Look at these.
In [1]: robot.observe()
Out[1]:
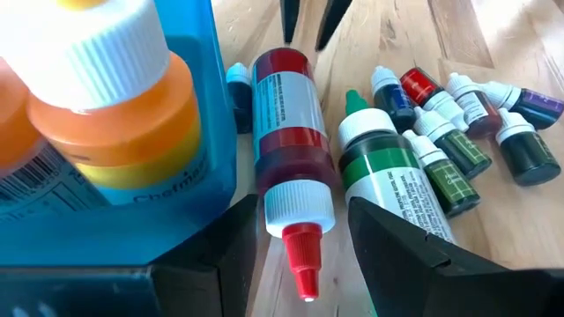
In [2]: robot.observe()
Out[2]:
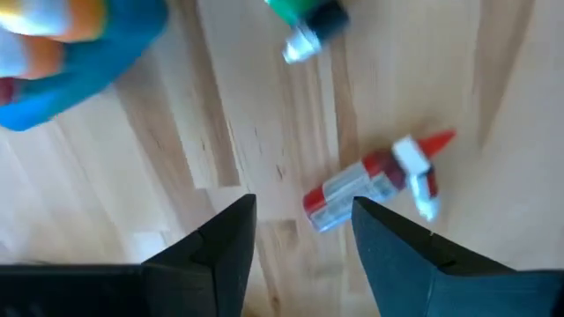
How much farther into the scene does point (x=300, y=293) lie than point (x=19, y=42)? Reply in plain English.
About 6.7 in further away.

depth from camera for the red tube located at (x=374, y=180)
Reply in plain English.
The depth is 8.6 in.

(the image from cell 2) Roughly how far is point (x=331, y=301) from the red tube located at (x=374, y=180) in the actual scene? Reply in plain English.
They're about 6.3 in apart.

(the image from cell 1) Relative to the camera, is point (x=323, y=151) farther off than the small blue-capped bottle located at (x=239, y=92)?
Nope

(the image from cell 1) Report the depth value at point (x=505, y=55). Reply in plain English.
It's roughly 9.5 in from the lens.

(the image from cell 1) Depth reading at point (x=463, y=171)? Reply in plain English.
Maybe 5.8 in.

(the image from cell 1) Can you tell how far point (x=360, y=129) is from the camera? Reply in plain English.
Maybe 5.6 in.

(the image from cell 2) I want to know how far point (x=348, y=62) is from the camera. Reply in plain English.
Roughly 8.2 in from the viewpoint.

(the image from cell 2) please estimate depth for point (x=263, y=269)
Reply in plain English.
Approximately 11.7 in.

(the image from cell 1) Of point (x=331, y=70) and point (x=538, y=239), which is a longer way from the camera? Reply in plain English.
Point (x=331, y=70) is further.

